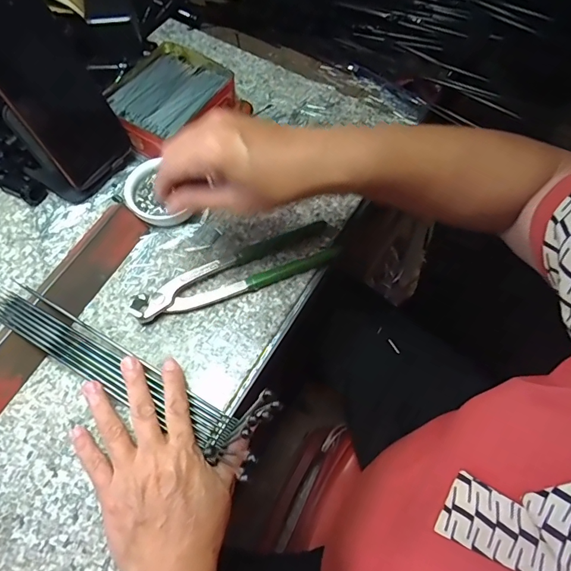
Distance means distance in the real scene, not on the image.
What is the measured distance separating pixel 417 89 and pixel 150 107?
0.331m

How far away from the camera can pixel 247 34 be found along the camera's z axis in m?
0.640

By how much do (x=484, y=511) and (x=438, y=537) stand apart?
3.5cm

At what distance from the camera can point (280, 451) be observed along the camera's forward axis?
3.379ft

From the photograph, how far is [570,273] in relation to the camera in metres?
0.305

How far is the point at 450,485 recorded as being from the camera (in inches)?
11.20

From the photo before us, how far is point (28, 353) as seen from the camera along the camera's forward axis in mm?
376

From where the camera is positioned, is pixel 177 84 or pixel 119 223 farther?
pixel 177 84

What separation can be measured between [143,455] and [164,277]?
0.166 meters

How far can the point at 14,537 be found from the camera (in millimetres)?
325

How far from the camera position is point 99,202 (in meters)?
0.457

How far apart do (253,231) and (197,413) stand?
185 millimetres

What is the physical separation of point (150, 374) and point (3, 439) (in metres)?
0.124

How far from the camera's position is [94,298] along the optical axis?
0.412m

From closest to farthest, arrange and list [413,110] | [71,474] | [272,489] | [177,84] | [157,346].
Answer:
[71,474] < [157,346] < [177,84] < [413,110] < [272,489]

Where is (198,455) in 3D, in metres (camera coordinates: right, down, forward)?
(-0.066, 0.130, 0.337)

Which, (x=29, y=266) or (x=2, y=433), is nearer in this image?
(x=2, y=433)

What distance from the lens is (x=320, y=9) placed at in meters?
0.593

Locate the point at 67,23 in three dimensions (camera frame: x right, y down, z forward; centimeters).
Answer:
(-24.8, -29.8, 50.3)

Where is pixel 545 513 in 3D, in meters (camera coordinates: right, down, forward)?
(0.131, 0.115, 0.224)

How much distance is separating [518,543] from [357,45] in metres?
0.574

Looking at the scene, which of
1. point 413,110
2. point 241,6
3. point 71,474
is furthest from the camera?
point 241,6

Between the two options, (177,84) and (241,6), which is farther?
(241,6)
